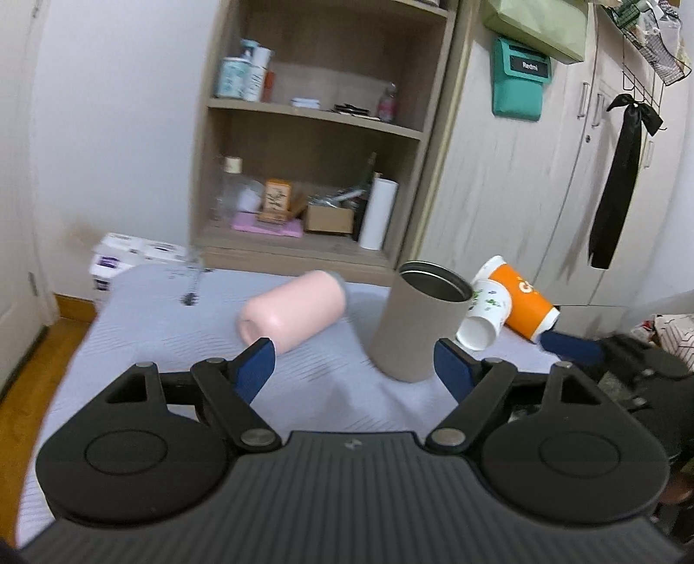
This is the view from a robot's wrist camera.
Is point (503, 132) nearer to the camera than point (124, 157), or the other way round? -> Point (503, 132).
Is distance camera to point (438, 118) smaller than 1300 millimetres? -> Yes.
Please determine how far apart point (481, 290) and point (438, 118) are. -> Around 416 millimetres.
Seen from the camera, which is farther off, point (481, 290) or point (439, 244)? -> Point (439, 244).
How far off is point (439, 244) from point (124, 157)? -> Around 1020 millimetres.
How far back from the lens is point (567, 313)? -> Around 920 millimetres.
